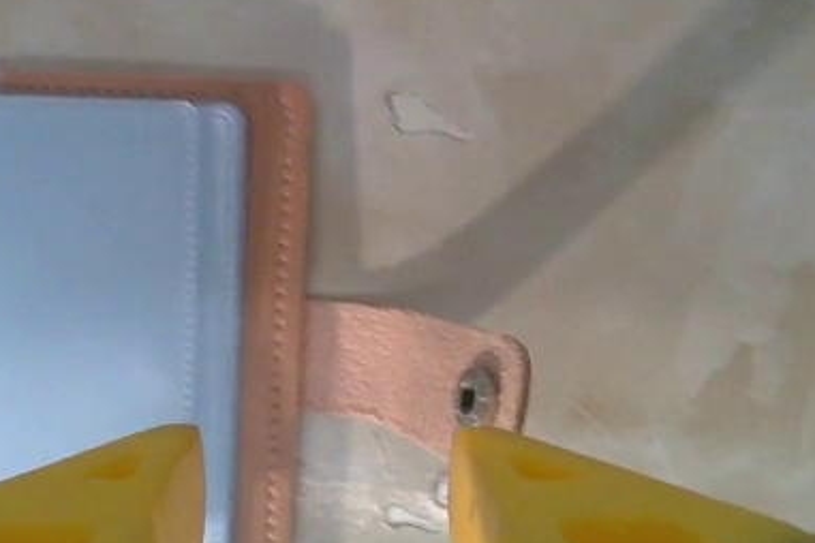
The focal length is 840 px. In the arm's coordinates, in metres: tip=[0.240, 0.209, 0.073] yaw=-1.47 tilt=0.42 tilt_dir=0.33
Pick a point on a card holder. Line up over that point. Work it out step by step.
Card holder: at (416, 375)
Where the gripper would land: (360, 325)
Error right in the image ≈ 0.010 m
Error up in the image ≈ -0.009 m
Image right, in the arm's axes = (cos(yaw), sin(yaw)) = (cos(-1.47), sin(-1.47)) = (0.101, -0.995)
Image up, in the arm's axes = (-sin(yaw), cos(yaw)) = (0.995, 0.101)
Move = error right × image right + error up × image up = 0.010 × (0.101, -0.995) + (-0.009) × (0.995, 0.101) = (-0.008, -0.011) m
Goal = tip + move = (0.240, 0.209) + (-0.008, -0.011) = (0.232, 0.198) m
Length of the move = √((-0.008)² + (-0.011)²) = 0.014 m
Already lined up (within 0.02 m)? 0.014 < 0.02, so yes
